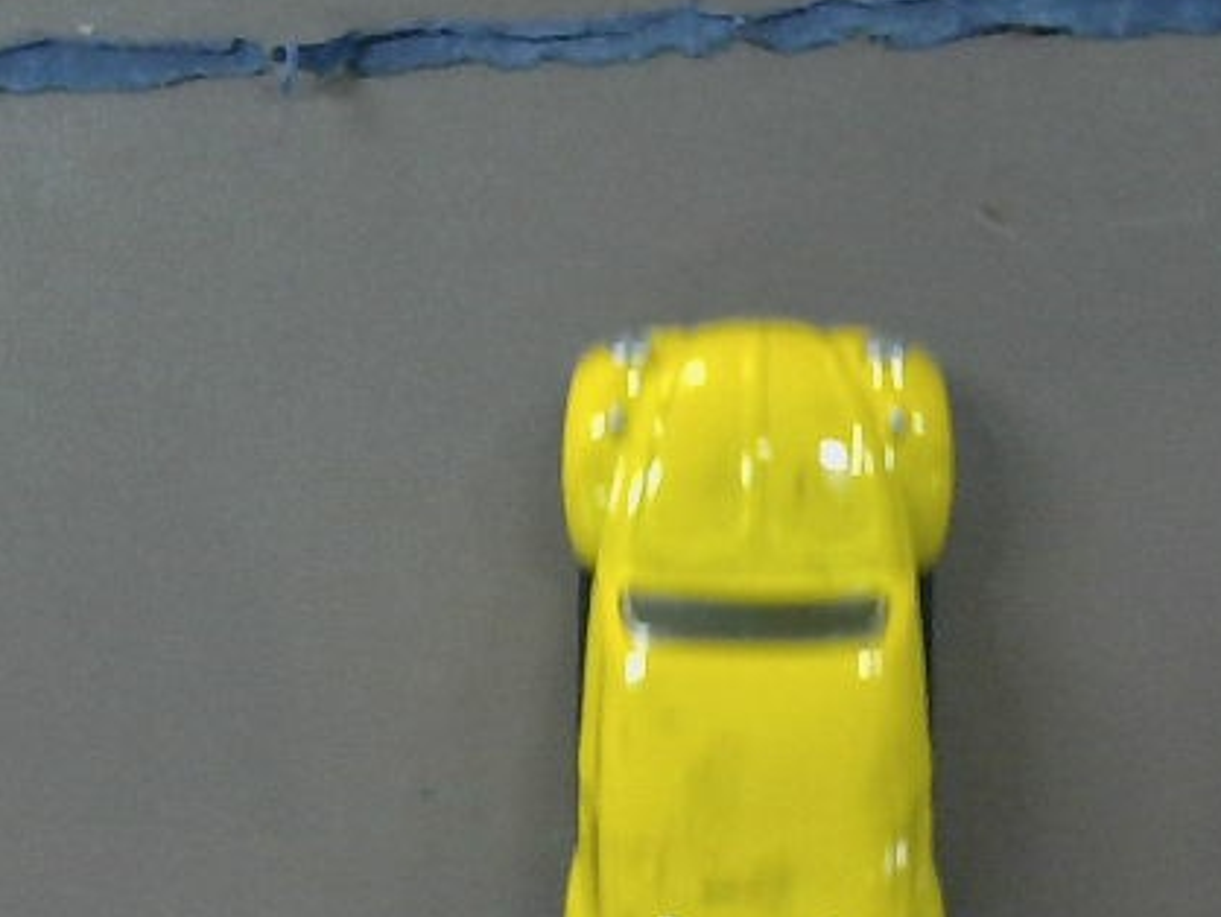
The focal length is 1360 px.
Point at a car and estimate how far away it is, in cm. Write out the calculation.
Location: (758, 465)
Edge pixels: (579, 731), (927, 731)
Size in pixels = 927 - 579 = 348 px
Real size ≈ 4.0 cm
Distance from the camera = focal length · real size / size in pixels = 1360 · 4.0 / 348 = 15.6 cm
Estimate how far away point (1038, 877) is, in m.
0.181
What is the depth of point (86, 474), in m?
0.192
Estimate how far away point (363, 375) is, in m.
0.190
